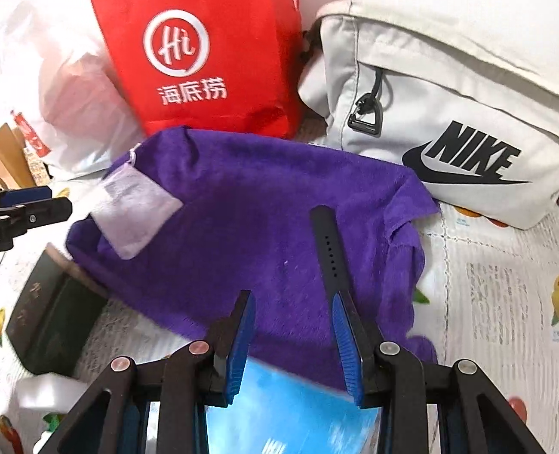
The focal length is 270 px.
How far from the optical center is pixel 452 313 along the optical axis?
0.180 m

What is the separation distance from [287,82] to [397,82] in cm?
12.3

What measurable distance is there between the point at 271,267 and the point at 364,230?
91 mm

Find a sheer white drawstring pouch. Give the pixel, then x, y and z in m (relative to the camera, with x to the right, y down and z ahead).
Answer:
(133, 208), at (-0.161, -0.020, 0.259)

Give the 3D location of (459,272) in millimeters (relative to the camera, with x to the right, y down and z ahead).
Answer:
(164, 41, 200)

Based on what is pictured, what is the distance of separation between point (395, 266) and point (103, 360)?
0.900 feet

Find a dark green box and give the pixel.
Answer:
(52, 317)

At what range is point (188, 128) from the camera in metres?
0.318

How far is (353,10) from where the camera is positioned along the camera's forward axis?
0.161 m

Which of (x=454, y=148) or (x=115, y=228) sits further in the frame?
(x=115, y=228)

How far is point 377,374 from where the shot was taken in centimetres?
6.7

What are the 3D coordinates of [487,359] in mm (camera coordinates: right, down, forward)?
(171, 110, 149)

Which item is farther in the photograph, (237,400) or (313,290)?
(313,290)

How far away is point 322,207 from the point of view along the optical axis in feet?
0.830

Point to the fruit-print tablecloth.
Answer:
(503, 304)

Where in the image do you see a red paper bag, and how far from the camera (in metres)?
[202,50], 0.227 metres

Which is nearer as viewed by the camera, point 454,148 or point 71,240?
point 454,148

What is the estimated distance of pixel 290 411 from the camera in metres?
0.110

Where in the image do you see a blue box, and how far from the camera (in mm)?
(288, 432), 103 mm

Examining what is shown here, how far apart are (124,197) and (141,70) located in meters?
0.160

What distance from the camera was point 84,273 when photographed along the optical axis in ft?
0.631

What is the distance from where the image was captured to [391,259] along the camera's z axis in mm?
194

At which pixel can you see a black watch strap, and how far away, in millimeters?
(329, 248), 227 millimeters
